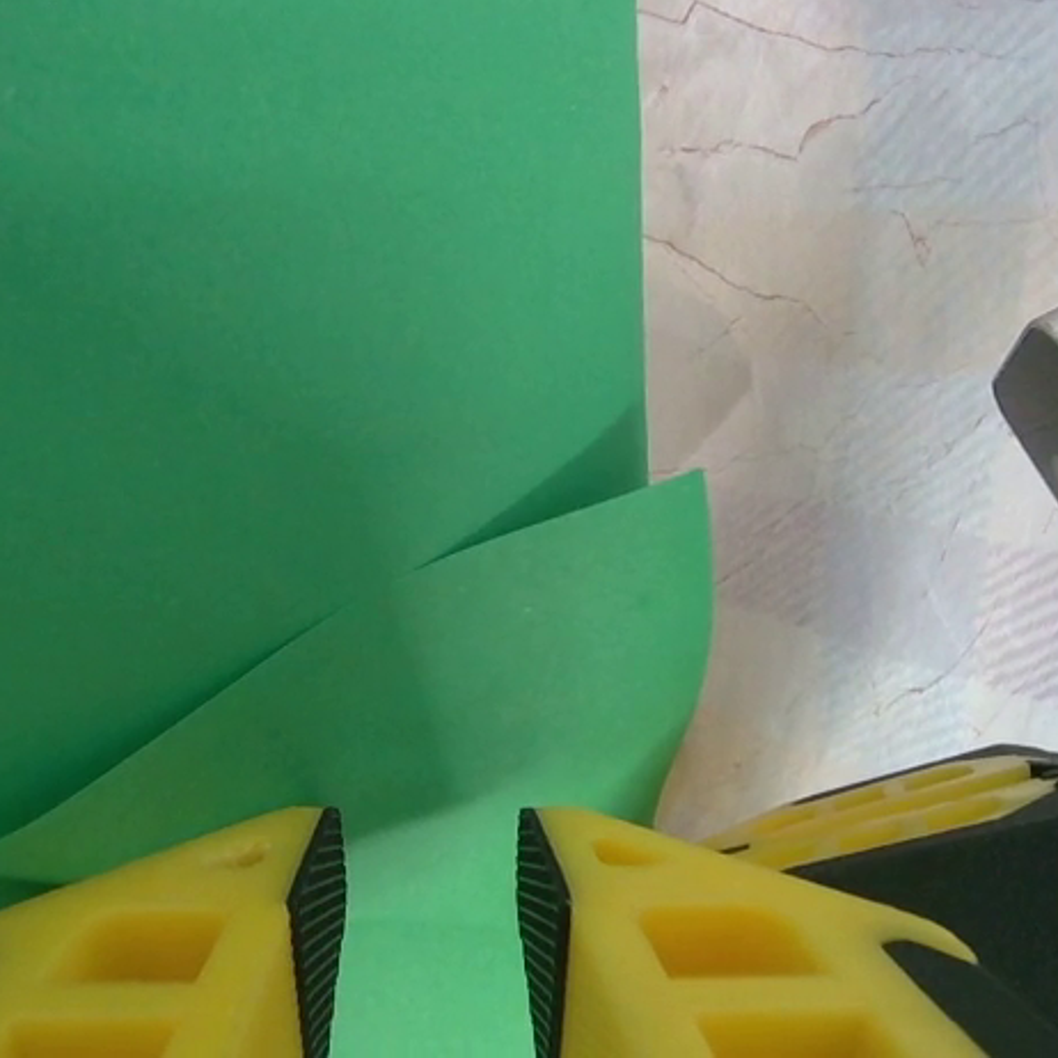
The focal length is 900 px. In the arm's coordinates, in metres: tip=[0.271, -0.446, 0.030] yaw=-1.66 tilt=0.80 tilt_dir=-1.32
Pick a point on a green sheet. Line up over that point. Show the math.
Green sheet: at (161, 303)
Going straight down, the gripper lands at: (375, 821)
Error right in the picture ≈ -0.021 m
Error up in the picture ≈ 0.054 m
Picture right, in the arm's axes = (cos(yaw), sin(yaw)) = (cos(-1.66), sin(-1.66)) = (-0.089, -0.996)
Picture up, in the arm's axes = (-sin(yaw), cos(yaw)) = (0.996, -0.089)
Move = error right × picture right + error up × picture up = -0.021 × (-0.089, -0.996) + 0.054 × (0.996, -0.089) = (0.056, 0.016) m
Target = tip + move = (0.271, -0.446) + (0.056, 0.016) = (0.327, -0.430) m
Distance to move = √(0.056² + 0.016²) = 0.058 m
Already lined up (within 0.02 m)? 0.058 ≥ 0.02, so no
